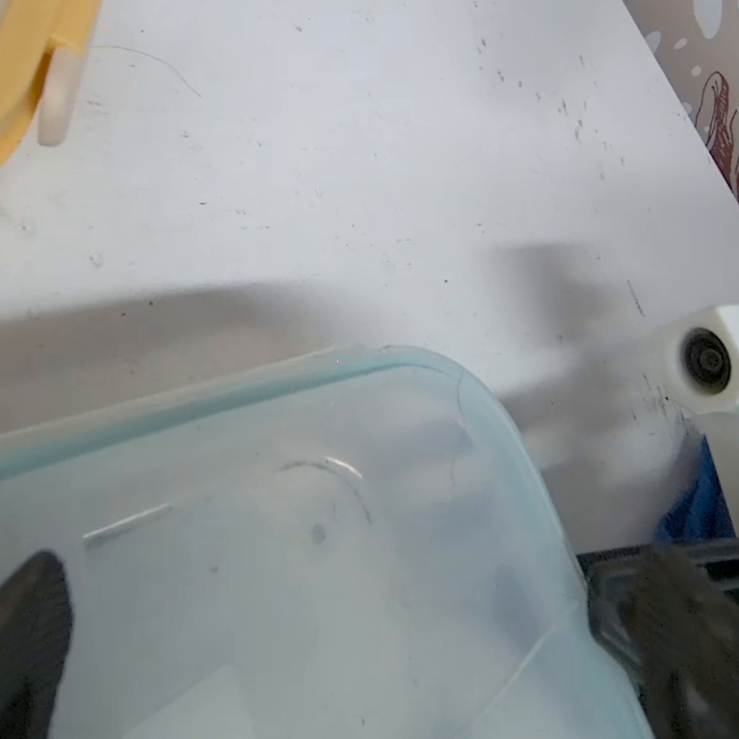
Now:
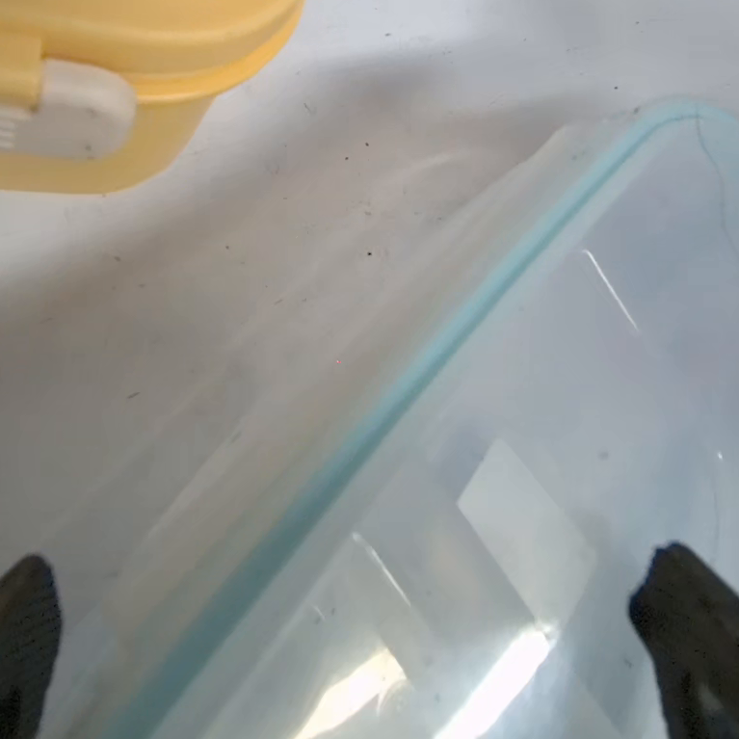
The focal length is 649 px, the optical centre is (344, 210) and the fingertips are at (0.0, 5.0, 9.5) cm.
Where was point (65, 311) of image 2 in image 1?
out of view
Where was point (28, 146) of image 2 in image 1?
out of view
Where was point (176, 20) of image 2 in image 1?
out of view
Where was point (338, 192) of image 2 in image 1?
[104, 347]
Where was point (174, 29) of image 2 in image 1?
out of view
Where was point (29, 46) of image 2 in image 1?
out of view
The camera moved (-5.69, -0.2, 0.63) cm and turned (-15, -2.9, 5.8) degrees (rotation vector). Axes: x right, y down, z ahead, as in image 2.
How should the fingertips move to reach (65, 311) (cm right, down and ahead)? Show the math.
In image 1: out of view, so can't triangulate
Depth by eye ≈ 14.6 cm
Right of the camera ≈ -6.3 cm
Down from the camera ≈ 2.1 cm
Offset = (right, down, depth) - fingertips = (-6.3, 2.1, 14.6) - (0.0, 5.0, 9.5) = (-6.3, -2.9, 5.1) cm
Is that point where the fingertips would close? no
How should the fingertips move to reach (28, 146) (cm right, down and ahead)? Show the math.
In image 1: out of view, so can't triangulate
Depth by eye ≈ 10.0 cm
Right of the camera = (x - centre x) * depth / focal length = (28 - 344) * 10.0 / 649 = -4.9 cm
Down from the camera = (y - centre y) * depth / focal length = (146 - 210) * 10.0 / 649 = -1.0 cm
Offset = (right, down, depth) - fingertips = (-4.9, -1.0, 10.0) - (0.0, 5.0, 9.5) = (-4.9, -6.0, 0.5) cm
Is that point where the fingertips would close? no
